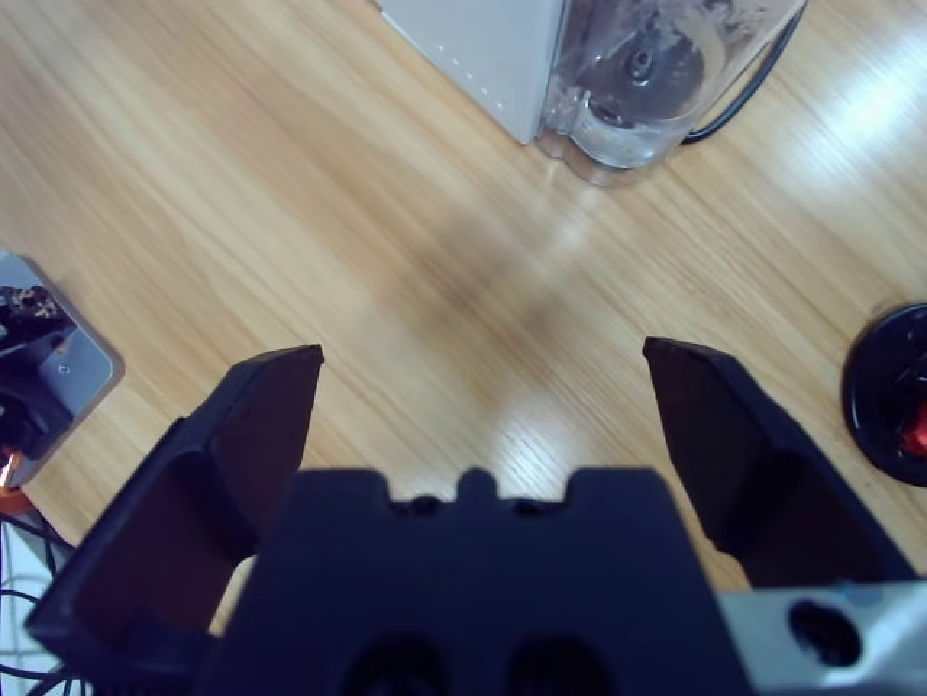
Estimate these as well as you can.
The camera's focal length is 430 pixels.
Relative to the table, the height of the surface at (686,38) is 11.8 cm.
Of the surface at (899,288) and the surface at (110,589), the surface at (110,589) is higher.
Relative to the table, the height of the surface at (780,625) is 21.9 cm.
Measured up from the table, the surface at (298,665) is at 22.6 cm.
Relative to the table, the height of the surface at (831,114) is 0.0 cm.
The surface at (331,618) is 22.3 cm above the table.
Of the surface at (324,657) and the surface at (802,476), the surface at (324,657) is higher.
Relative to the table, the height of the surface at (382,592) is 22.1 cm.
